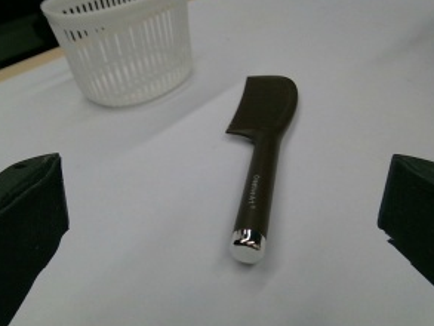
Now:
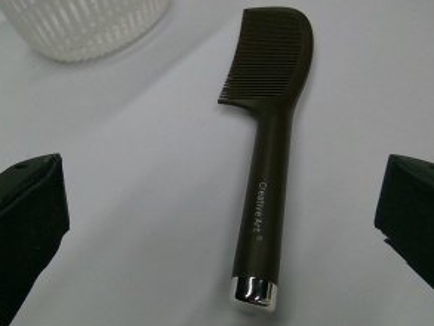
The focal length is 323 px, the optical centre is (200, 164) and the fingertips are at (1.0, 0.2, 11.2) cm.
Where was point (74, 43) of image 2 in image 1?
[121, 92]
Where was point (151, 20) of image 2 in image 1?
[177, 81]
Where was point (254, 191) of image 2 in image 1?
[250, 181]
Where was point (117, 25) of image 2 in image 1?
[153, 83]
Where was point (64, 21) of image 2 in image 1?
[117, 77]
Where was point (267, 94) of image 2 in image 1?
[262, 126]
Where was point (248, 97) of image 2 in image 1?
[247, 128]
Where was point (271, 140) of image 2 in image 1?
[263, 151]
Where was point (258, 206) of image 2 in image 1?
[252, 189]
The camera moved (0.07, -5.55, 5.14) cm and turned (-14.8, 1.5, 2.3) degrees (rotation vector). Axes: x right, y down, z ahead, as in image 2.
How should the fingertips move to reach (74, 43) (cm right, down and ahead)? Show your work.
Match in image 1: (121, 92)
Lens distortion: small
Without the rotation = (121, 92) rotated by (14.8, -1.5, -2.3) degrees = (99, 0)
Disparity in y = 0 - 43 = -43 px
Pixels from centre = 0 - 164 = -164 px
Depth = (focal length * move down - pixels from centre * move ahead) / disparity = (323 * (-5.55) - (-164) * 5.14) / (-43) = (-1792.65 - (-842.96)) / (-43) = -949.69 / (-43) = 22.1 cm
Right of the camera = (x - centre x) * depth / focal length = (74 - 200) * 22.1 / 323 = -8.6 cm
Down from the camera = (y - centre y) * depth / focal length = (43 - 164) * 22.1 / 323 = -8.3 cm
From the fingertips = (right, down, depth) - fingertips = (-8.6, -8.3, 22.1) - (1.0, 0.2, 11.2) = (-9.6, -8.5, 10.9) cm
Between the fingers? no
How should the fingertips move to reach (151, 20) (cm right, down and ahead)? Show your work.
Match in image 1: (177, 81)
Lens distortion: small
Without the rotation = (177, 81) rotated by (14.8, -1.5, -2.3) degrees = (160, -16)
Disparity in y = -16 - 20 = -36 px
Pixels from centre = -16 - 164 = -180 px
Depth = (focal length * move down - pixels from centre * move ahead) / disparity = (323 * (-5.55) - (-180) * 5.14) / (-36) = (-1792.65 - (-925.2)) / (-36) = -867.45 / (-36) = 24.1 cm
Right of the camera = (x - centre x) * depth / focal length = (151 - 200) * 24.1 / 323 = -3.7 cm
Down from the camera = (y - centre y) * depth / focal length = (20 - 164) * 24.1 / 323 = -10.7 cm
From the fingertips = (right, down, depth) - fingertips = (-3.7, -10.7, 24.1) - (1.0, 0.2, 11.2) = (-4.7, -10.9, 12.9) cm
Between the fingers? no
